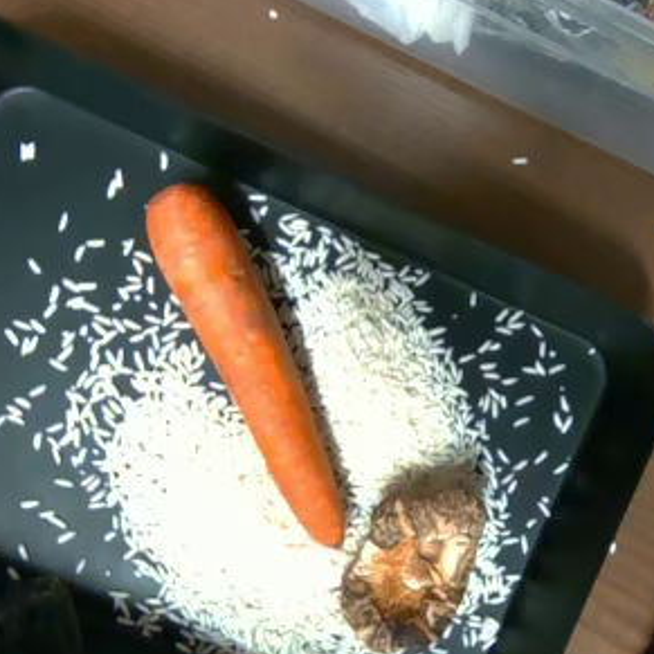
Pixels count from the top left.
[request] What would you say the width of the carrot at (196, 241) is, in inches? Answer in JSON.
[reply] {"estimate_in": 0.9}
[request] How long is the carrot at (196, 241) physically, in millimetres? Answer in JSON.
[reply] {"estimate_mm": 127}
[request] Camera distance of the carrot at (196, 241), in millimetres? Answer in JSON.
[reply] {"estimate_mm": 240}
